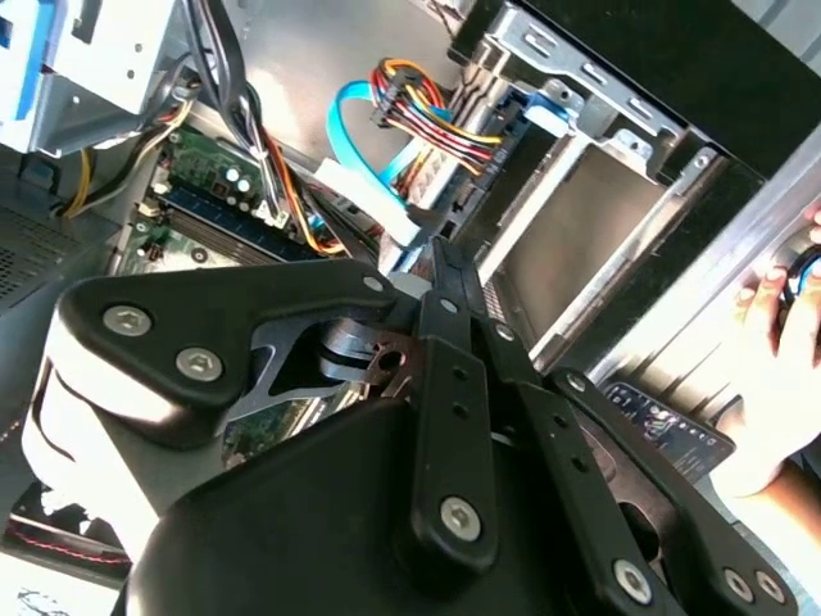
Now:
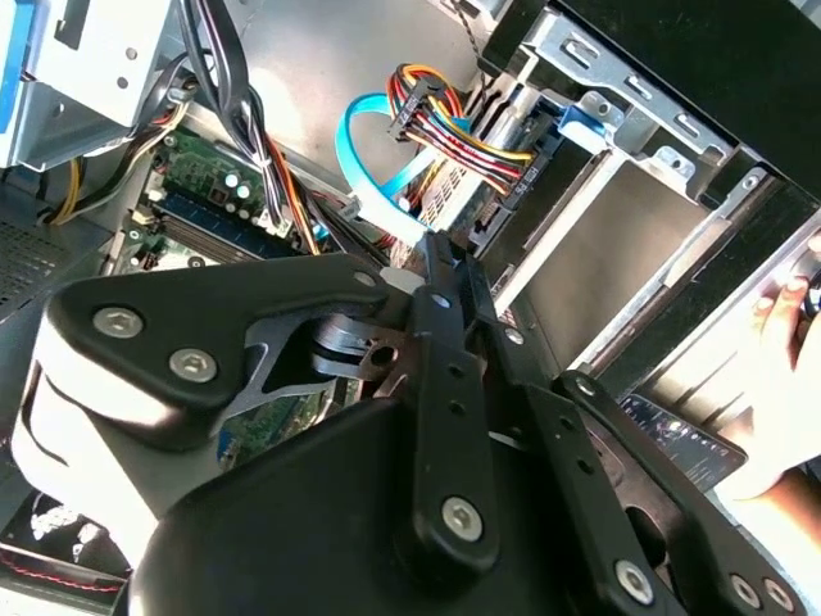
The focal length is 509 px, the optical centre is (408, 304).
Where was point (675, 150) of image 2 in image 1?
[632, 133]
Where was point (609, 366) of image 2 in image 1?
[579, 336]
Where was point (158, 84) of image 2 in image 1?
[163, 81]
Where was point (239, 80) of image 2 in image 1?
[236, 75]
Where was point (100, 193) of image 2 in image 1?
[109, 187]
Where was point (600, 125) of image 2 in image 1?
[563, 110]
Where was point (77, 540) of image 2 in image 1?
[84, 517]
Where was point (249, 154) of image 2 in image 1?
[248, 148]
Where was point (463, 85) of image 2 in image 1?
[445, 81]
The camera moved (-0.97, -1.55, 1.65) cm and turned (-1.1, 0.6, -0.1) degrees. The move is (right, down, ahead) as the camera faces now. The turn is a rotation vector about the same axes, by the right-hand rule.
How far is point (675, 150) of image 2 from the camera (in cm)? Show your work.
In image 1: (632, 133)
Lens distortion: small
With the camera's turn undone = (632, 133) rotated by (1.1, -0.6, 0.1) degrees = (627, 123)
Shift in x = 627 − 675 = -48 px
Pixels from centre = 627 − 408 = 219 px
Depth = (focal length × move right − pixels from centre × move ahead) / shift = (509 × (-0.97) − 219 × 1.65) / (-48) = (-493.73 − 361.35) / (-48) = -855.08 / (-48) = 17.8 cm
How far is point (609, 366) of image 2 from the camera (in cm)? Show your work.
In image 1: (579, 336)
Lens distortion: small
With the camera's turn undone = (579, 336) rotated by (1.1, -0.6, 0.1) degrees = (573, 326)
Shift in y = 326 − 366 = -40 px
Pixels from centre = 326 − 304 = 22 px
Depth = (focal length × move down − pixels from centre × move ahead) / shift = (509 × (-1.55) − 22 × 1.65) / (-40) = (-788.95 − 36.3) / (-40) = -825.25 / (-40) = 20.6 cm
